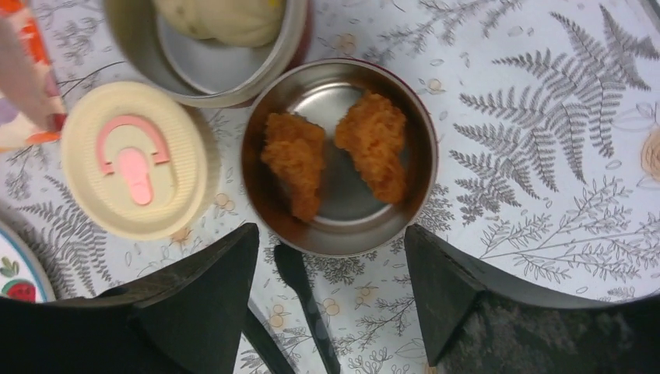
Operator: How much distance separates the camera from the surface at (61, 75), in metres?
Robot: ~0.255 m
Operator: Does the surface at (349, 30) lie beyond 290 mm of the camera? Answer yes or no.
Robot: no
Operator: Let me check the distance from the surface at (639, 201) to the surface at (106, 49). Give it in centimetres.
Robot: ~39.0 cm
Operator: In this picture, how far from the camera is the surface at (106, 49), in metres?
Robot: ~0.247 m
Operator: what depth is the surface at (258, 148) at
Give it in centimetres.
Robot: ~21.4 cm
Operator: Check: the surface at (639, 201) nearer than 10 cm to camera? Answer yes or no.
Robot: no
